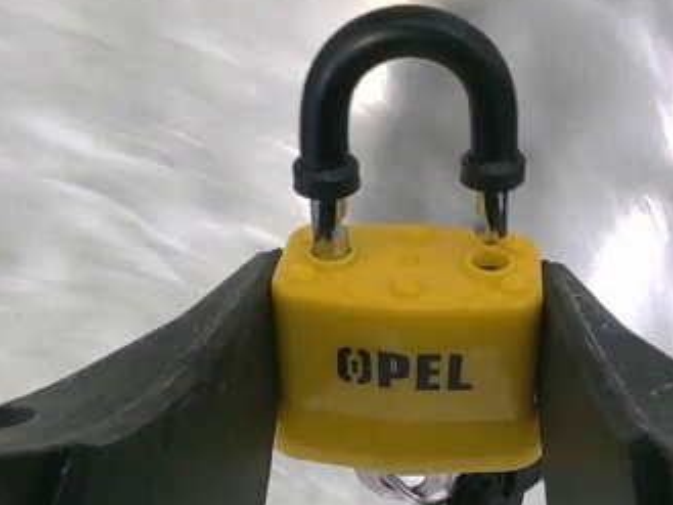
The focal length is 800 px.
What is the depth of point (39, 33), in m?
0.209
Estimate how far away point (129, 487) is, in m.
0.070
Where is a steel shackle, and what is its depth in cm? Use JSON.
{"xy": [399, 29], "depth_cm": 12.1}
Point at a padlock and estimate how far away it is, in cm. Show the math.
Position in the image: (404, 324)
Endpoints: (407, 7), (407, 473)
Span in pixels = 473 - 7 = 466 px
True span ≈ 7.6 cm
Distance from the camera = focal length · true span / span in pixels = 800 · 7.6 / 466 = 13.0 cm
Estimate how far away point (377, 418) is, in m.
0.135
